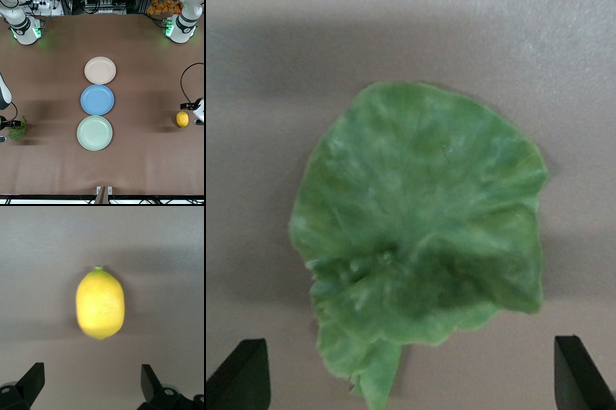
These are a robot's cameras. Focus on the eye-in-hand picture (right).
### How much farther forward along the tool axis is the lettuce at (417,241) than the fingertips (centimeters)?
4.8

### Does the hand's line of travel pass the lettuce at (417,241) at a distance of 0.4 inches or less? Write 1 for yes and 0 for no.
0

